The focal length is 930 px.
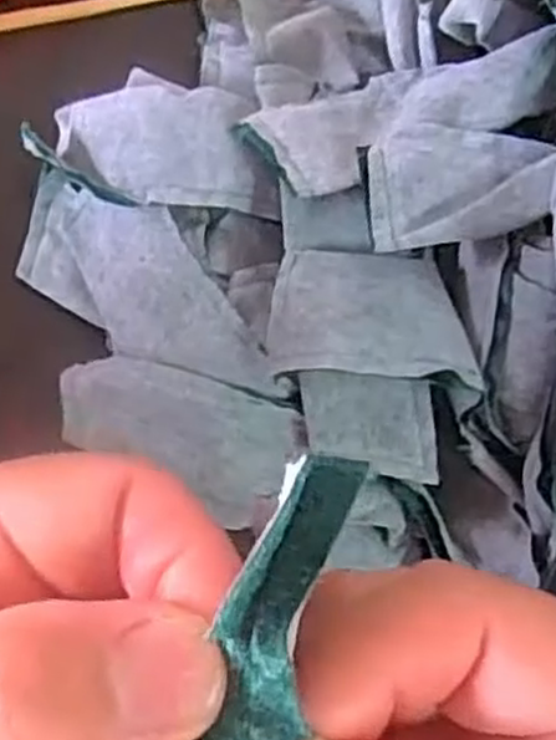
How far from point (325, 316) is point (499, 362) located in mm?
71

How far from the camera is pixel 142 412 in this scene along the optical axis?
38.8 cm

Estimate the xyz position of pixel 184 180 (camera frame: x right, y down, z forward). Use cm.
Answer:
(-3.8, -7.7, 37.5)

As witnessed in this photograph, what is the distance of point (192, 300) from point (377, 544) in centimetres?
14.1

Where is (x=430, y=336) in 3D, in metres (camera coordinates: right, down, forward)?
(0.058, -0.013, 0.361)

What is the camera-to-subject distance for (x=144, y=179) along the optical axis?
0.383 m

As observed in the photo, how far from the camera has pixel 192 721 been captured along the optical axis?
12.8cm

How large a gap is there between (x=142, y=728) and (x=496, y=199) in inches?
10.10

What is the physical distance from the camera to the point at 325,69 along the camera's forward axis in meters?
0.430

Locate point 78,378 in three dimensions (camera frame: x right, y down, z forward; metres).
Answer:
(-0.084, 0.004, 0.388)

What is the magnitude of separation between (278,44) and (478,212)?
0.145 metres

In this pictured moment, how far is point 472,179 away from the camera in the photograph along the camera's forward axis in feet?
1.126

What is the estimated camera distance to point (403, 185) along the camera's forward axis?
34.4cm

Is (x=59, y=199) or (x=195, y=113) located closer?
(x=195, y=113)

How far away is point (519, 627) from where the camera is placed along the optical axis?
0.140 m

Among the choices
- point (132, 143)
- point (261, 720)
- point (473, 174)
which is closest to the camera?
point (261, 720)

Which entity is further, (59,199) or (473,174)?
(59,199)

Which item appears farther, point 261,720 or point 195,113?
point 195,113

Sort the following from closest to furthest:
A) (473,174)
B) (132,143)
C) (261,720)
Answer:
1. (261,720)
2. (473,174)
3. (132,143)

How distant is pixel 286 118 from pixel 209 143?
0.108 feet

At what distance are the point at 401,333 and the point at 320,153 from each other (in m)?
0.076

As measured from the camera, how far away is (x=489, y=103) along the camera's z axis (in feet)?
1.153

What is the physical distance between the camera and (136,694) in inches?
4.94
